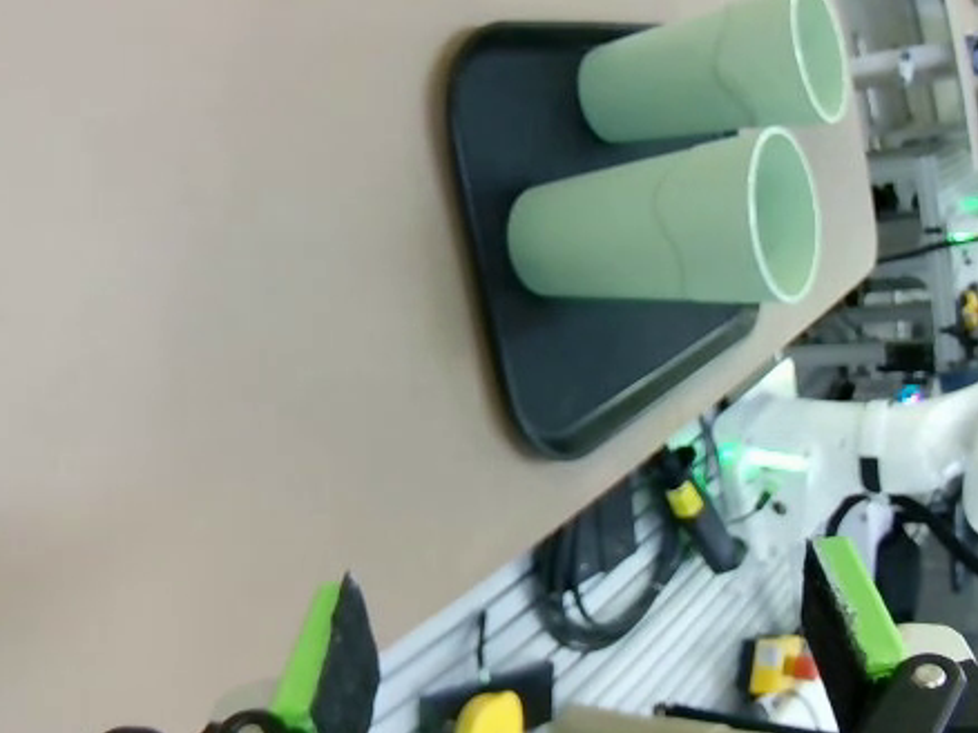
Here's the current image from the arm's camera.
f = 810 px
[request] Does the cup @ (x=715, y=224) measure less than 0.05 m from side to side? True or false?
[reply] False.
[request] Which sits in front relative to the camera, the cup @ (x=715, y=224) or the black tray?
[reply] The cup is nearer the lens.
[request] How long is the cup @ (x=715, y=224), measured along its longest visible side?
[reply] 0.172 m end to end.
